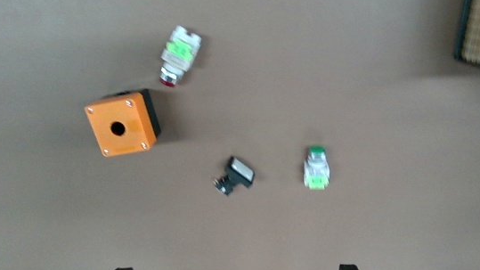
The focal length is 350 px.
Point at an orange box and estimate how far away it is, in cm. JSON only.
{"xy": [122, 119], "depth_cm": 48.1}
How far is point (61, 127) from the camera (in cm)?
55.4
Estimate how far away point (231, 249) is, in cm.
64.7
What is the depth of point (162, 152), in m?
0.570
